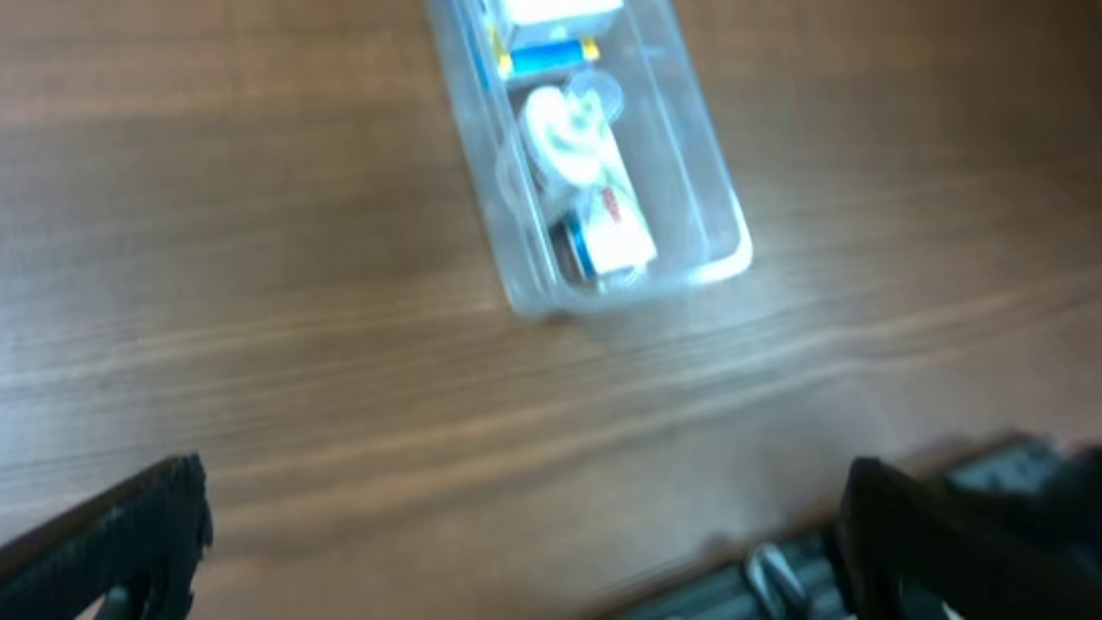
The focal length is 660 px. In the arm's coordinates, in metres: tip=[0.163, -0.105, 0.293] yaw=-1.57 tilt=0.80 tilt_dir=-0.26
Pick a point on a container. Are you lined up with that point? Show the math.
Container: at (673, 163)
Going straight down, the gripper lands at: (384, 472)
Error right in the image ≈ 0.162 m
Error up in the image ≈ 0.190 m
Image right, in the arm's axes = (cos(yaw), sin(yaw)) = (cos(-1.57), sin(-1.57)) = (0.001, -1.000)
Image up, in the arm's axes = (-sin(yaw), cos(yaw)) = (1.000, 0.001)
Move = error right × image right + error up × image up = 0.162 × (0.001, -1.000) + 0.190 × (1.000, 0.001) = (0.190, -0.162) m
New position = tip + move = (0.163, -0.105) + (0.190, -0.162) = (0.353, -0.267) m
Length of the move = √(0.190² + (-0.162)²) = 0.250 m
Lined up (within 0.02 m)? 0.250 ≥ 0.02, so no
